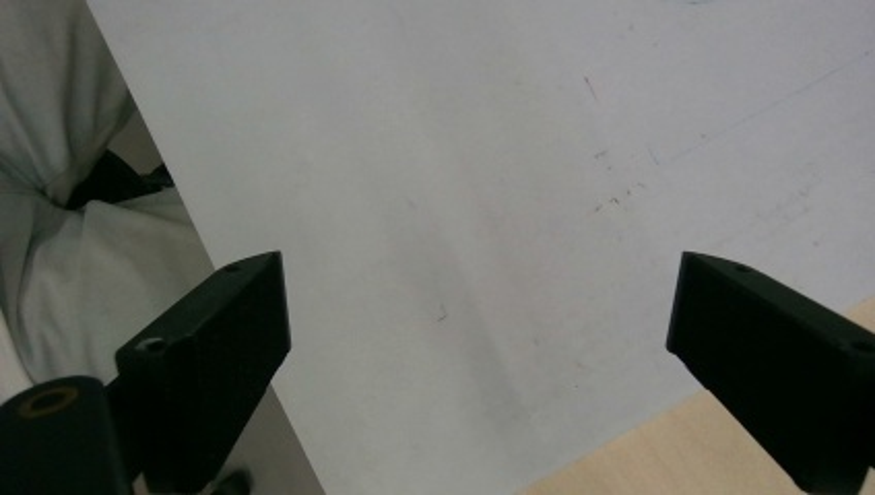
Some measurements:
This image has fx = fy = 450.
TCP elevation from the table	5.4 in
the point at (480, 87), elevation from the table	0.0 in
